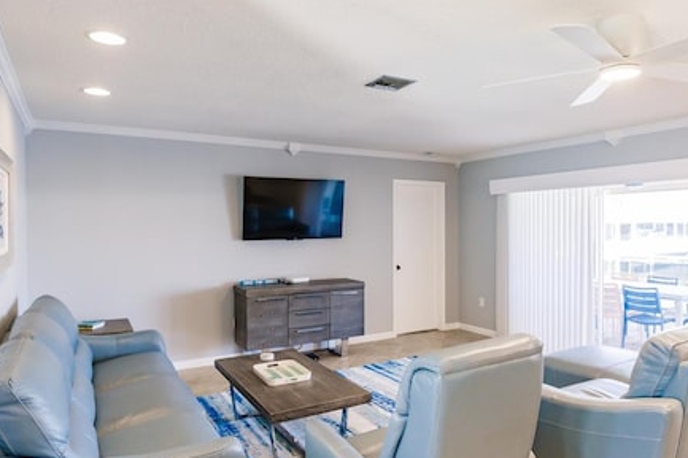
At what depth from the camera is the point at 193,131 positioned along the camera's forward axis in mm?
4650

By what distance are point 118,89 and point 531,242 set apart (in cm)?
446

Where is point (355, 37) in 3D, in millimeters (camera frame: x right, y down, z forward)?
(56, -931, 2351)

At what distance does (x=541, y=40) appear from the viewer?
2.36 m

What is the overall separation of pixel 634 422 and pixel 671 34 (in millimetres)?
1792

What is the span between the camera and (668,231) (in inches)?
177

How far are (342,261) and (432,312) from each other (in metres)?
1.59

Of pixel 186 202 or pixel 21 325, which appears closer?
pixel 21 325

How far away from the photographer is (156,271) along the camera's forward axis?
15.2 ft

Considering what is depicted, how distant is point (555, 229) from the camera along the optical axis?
17.3ft

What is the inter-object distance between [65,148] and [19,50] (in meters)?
1.95

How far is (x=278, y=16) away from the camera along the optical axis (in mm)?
2128

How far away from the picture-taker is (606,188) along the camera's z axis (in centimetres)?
488

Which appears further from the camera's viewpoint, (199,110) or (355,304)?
(355,304)

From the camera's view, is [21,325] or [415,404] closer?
[415,404]

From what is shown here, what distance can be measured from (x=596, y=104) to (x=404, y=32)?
6.86 ft

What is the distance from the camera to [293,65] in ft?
9.10

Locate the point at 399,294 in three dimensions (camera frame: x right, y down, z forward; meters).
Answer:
(0.72, 0.85, 6.16)

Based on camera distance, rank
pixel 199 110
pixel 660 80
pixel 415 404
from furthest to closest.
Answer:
pixel 199 110, pixel 660 80, pixel 415 404

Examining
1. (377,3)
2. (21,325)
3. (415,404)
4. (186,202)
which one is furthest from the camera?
(186,202)

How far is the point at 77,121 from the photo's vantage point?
4.23 metres

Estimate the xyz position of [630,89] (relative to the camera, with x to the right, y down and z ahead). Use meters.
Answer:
(1.94, -0.94, 3.24)

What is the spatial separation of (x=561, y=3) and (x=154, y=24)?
5.82 ft
